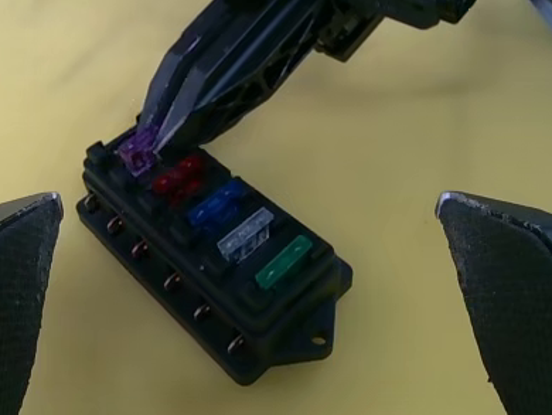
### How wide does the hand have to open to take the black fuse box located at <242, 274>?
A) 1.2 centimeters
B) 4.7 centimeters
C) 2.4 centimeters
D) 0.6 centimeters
B

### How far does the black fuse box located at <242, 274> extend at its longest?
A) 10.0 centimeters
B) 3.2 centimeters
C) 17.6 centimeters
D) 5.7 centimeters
A

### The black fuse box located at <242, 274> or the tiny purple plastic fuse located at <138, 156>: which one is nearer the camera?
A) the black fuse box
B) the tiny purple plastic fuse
A

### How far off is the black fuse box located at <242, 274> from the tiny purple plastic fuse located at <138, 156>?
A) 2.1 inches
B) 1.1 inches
A

